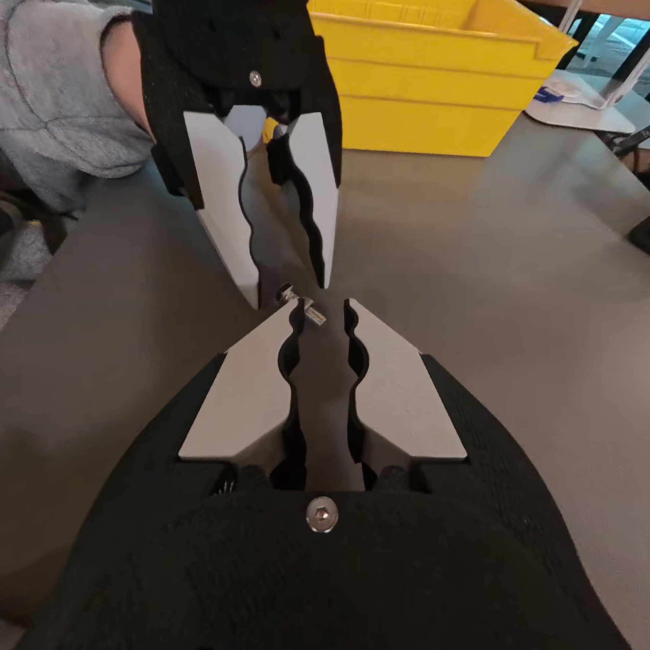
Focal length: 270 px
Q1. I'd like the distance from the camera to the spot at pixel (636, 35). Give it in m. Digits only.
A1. 2.620

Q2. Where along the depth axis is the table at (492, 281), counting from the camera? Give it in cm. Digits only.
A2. 22.6

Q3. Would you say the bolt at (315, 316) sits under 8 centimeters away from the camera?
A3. Nope

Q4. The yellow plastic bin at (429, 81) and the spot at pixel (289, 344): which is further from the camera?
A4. yellow plastic bin at (429, 81)

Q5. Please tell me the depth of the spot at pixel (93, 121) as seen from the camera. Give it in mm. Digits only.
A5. 193

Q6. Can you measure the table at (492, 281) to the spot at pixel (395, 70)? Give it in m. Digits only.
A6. 0.204

